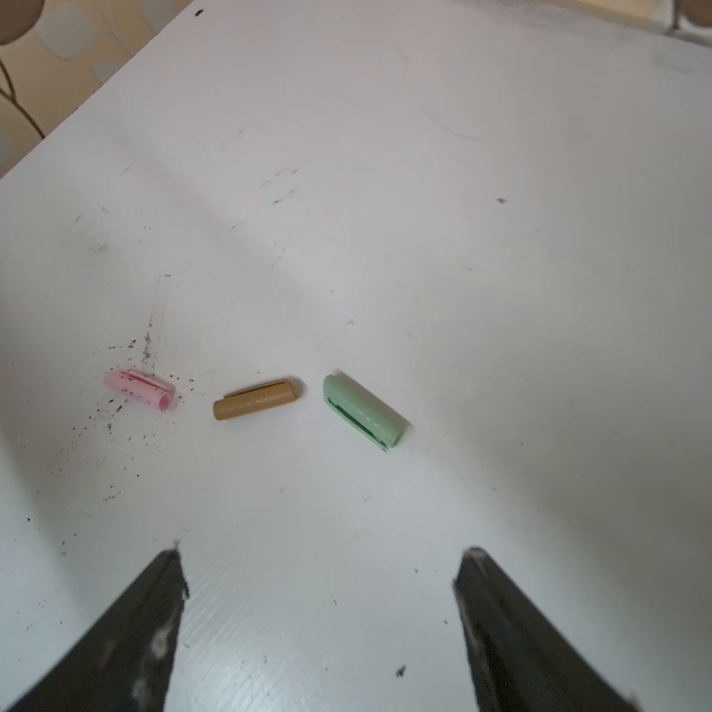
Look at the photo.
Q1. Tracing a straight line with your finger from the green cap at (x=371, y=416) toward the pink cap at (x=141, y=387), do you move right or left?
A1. left

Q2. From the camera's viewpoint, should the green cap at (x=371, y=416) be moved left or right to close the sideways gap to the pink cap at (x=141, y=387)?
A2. left

